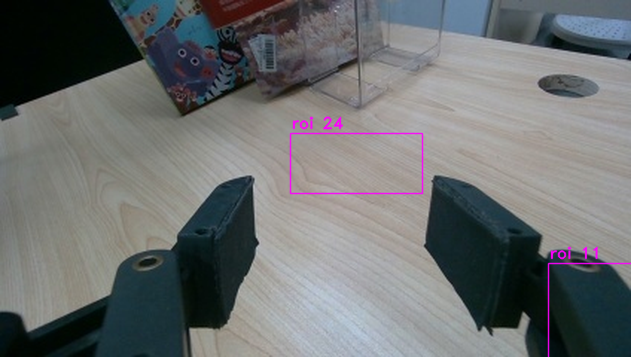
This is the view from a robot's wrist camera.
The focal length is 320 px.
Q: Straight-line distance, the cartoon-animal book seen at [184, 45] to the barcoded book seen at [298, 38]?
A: 12.9 centimetres
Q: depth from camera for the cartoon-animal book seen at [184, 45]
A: 36.6 centimetres
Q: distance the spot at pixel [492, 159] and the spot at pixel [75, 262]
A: 32.4 centimetres
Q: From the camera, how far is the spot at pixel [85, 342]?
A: 6.1 centimetres
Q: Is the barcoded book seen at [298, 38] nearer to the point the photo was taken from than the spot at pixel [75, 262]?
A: no
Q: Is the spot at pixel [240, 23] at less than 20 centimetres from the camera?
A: no
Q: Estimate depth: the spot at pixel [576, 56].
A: 36.0 centimetres
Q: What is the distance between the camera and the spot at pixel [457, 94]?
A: 33.5 centimetres
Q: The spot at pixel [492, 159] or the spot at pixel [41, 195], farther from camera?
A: the spot at pixel [41, 195]
